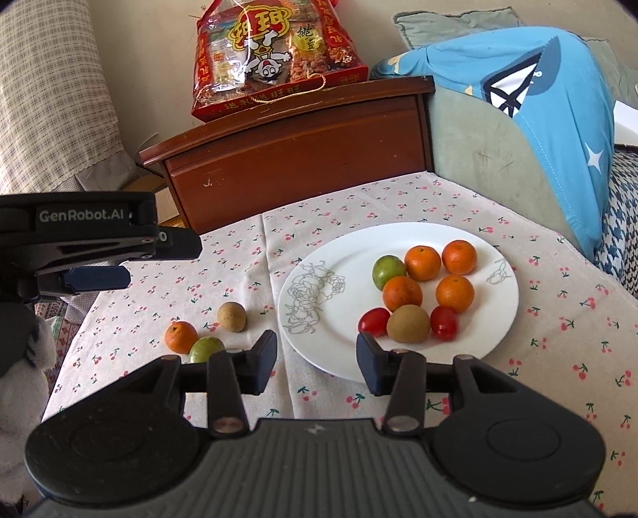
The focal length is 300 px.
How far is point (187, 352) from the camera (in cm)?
24.2
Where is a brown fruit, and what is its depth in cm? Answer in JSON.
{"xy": [408, 324], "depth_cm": 18.8}
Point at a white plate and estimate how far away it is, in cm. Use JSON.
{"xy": [499, 303], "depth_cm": 19.3}
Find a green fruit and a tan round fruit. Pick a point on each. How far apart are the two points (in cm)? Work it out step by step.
Green fruit: at (388, 271), depth ~ 23.6 cm
Tan round fruit: at (231, 316), depth ~ 25.0 cm
Difference in the image plane ~ 13.7 cm
Depth difference = 25.0 - 23.6 = 1.4 cm
Straight-line distance = sqrt(difference in the image plane**2 + depth difference**2) = sqrt(13.7**2 + 1.4**2) = 13.8 cm
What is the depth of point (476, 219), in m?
0.315
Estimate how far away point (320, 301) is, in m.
0.260
